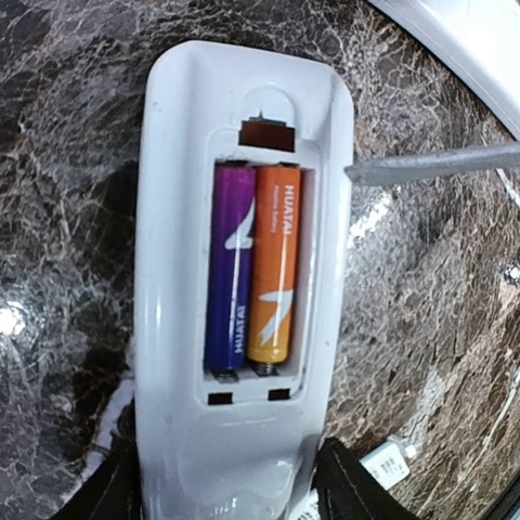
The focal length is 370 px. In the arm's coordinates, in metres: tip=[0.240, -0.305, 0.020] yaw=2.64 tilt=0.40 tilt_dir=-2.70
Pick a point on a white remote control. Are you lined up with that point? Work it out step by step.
White remote control: at (241, 423)
Going straight down, the gripper lands at: (229, 458)
Gap right in the image ≈ -0.001 m
Gap up in the image ≈ 0.020 m
Image right, in the arm's axes = (cos(yaw), sin(yaw)) = (cos(2.64), sin(2.64)) = (-0.877, 0.481)
Image up, in the arm's axes = (-sin(yaw), cos(yaw)) = (-0.481, -0.877)
Move = gap right * image right + gap up * image up = -0.001 * (-0.877, 0.481) + 0.020 * (-0.481, -0.877) = (-0.009, -0.018) m
Target = tip + move = (0.240, -0.305) + (-0.009, -0.018) = (0.231, -0.323) m
Distance to move = sqrt((-0.009)^2 + (-0.018)^2) = 0.02012 m
Lined up (within 0.02 m)? 0.02012 >= 0.02, so no
